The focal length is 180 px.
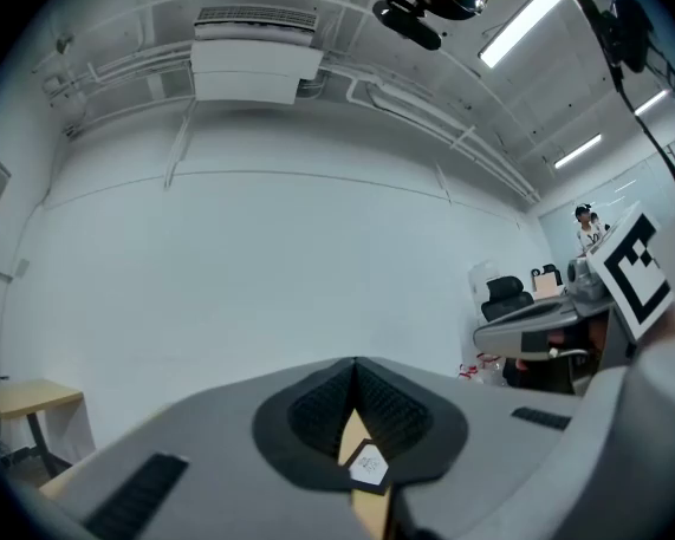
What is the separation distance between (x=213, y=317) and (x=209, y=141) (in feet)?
4.016

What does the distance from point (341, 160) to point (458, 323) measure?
5.176ft

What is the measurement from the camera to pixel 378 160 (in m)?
1.421

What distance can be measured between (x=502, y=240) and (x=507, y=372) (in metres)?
1.900

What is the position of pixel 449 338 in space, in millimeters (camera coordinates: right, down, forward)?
(818, 508, 1112)

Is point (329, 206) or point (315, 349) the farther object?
point (329, 206)

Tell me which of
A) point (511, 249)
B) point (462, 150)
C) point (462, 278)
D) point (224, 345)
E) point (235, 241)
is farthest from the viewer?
point (511, 249)

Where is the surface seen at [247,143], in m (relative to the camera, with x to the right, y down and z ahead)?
(-0.661, -0.909, 1.075)

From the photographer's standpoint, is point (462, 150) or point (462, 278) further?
point (462, 150)

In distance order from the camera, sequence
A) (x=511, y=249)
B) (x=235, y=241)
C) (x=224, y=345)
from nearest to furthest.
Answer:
(x=224, y=345)
(x=235, y=241)
(x=511, y=249)

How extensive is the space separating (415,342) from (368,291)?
18.08 inches

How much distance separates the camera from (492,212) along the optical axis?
6.370 feet

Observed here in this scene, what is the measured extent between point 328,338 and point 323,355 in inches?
3.40

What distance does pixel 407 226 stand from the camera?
4.182ft

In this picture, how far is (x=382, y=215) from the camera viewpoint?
122.8 centimetres

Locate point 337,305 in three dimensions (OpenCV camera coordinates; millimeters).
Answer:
(-1, 190, 941)

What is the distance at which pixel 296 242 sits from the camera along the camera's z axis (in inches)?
38.27

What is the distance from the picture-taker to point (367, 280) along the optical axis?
3.403 feet

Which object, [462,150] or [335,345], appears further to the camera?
[462,150]

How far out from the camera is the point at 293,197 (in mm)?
1052

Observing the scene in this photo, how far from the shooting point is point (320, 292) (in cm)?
93.5

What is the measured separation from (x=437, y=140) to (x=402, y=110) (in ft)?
4.765

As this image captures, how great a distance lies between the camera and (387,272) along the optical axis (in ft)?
3.603
